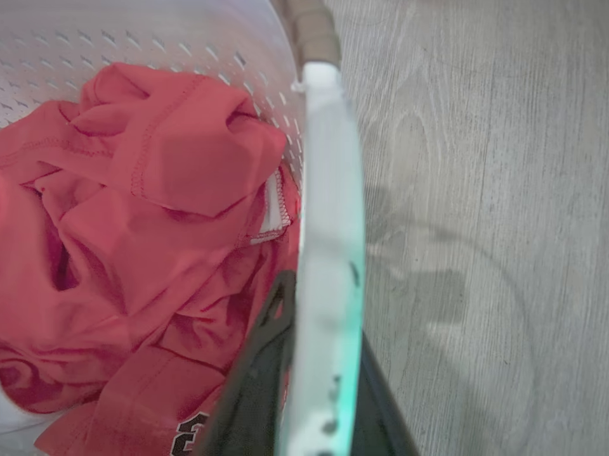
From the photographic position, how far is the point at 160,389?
14.3 centimetres

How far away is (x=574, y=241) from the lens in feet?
0.90

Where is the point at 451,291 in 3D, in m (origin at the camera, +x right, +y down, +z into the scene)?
(0.131, 0.056, 0.278)

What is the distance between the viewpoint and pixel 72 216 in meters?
0.14

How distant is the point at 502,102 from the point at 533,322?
202mm

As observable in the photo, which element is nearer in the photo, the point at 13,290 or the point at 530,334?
the point at 13,290

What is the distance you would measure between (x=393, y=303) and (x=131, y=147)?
9.40 inches

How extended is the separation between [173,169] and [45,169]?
8.8cm

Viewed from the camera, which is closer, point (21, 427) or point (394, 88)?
point (21, 427)

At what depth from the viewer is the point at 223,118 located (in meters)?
0.12

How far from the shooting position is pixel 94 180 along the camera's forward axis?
145mm

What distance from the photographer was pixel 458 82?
11.43 inches

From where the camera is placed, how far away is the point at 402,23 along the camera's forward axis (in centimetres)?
29.7

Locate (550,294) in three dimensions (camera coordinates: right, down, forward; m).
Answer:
(0.218, 0.059, 0.273)

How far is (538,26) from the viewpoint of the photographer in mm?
290

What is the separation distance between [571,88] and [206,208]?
13.87 inches

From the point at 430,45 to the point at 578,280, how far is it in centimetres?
25.4

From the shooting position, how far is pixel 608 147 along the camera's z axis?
27.9cm

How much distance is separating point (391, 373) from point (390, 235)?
121 mm

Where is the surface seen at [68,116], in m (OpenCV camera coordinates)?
(-0.124, -0.058, 0.159)

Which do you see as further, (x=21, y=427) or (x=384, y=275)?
(x=384, y=275)
